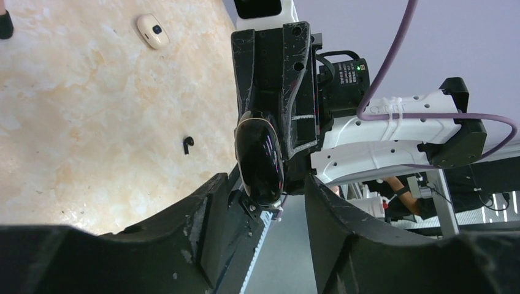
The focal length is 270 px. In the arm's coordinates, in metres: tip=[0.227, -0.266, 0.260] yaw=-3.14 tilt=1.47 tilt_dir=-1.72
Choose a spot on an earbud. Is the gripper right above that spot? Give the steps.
Earbud: pixel (188, 142)
Spot straight below the gripper: (264, 181)
Gap right in the image ≈ 0.133 m (measured parallel to the ground, though from here the point appears left of the landing spot)
Gap up in the image ≈ 0.171 m
Image right, in the arm's axes = (cos(yaw), sin(yaw)) = (cos(-3.14), sin(-3.14)) = (-1.000, -0.002)
Image up, in the arm's axes = (-sin(yaw), cos(yaw)) = (0.002, -1.000)
Move = gap right × image right + gap up × image up = 0.133 × (-1.000, -0.002) + 0.171 × (0.002, -1.000) = (-0.133, -0.171) m
Target = tip + move = (0.227, -0.266) + (-0.133, -0.171) = (0.094, -0.437) m
Length of the move = √((-0.133)² + (-0.171)²) = 0.217 m
Lined up (within 0.02 m)? 0.217 ≥ 0.02, so no
